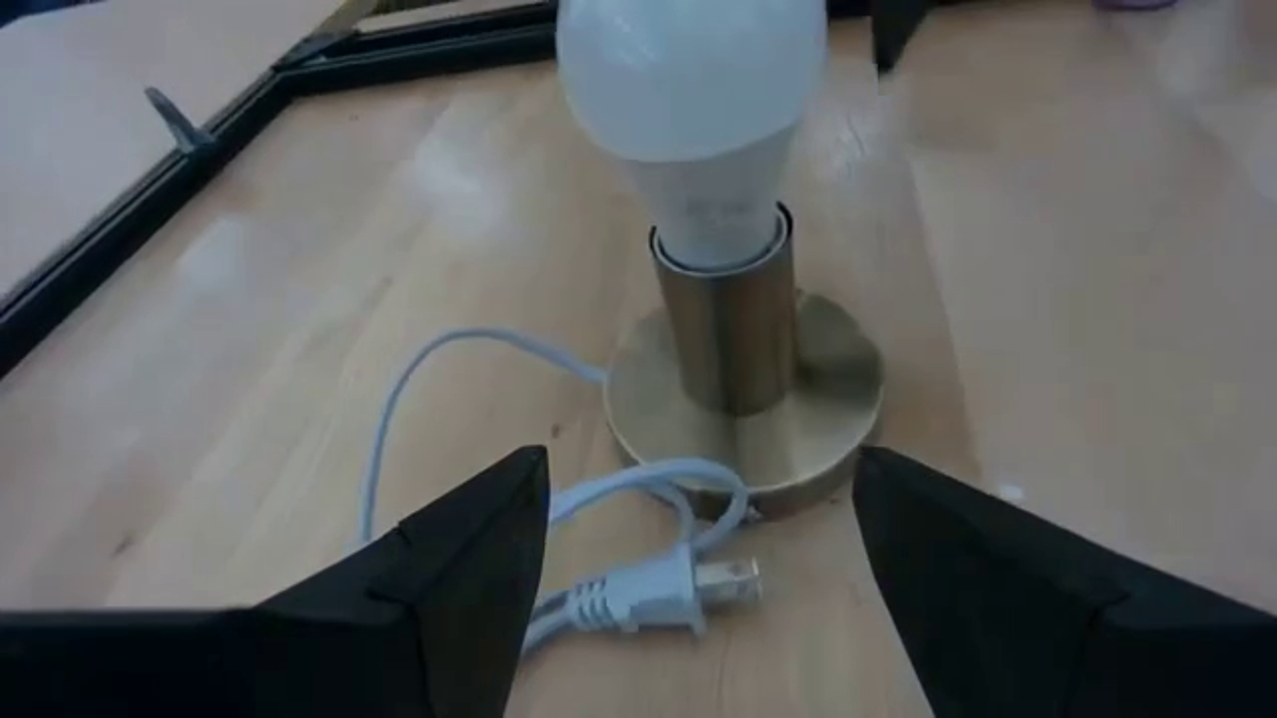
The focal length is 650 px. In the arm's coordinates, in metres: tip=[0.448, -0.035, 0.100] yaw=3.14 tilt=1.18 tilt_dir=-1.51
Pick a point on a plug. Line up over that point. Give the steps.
Plug: pixel (669, 587)
Spot straight below the gripper: (736, 686)
Error right in the image ≈ -0.015 m
Error up in the image ≈ 0.021 m
Image right, in the arm's axes = (cos(yaw), sin(yaw)) = (cos(3.14), sin(3.14)) = (-1.000, 0.002)
Image up, in the arm's axes = (-sin(yaw), cos(yaw)) = (-0.002, -1.000)
Move = error right × image right + error up × image up = -0.015 × (-1.000, 0.002) + 0.021 × (-0.002, -1.000) = (0.015, -0.021) m
Target = tip + move = (0.448, -0.035) + (0.015, -0.021) = (0.463, -0.056) m
Distance to move = √(0.015² + (-0.021)²) = 0.026 m
Already lined up (within 0.02 m)? 0.026 ≥ 0.02, so no
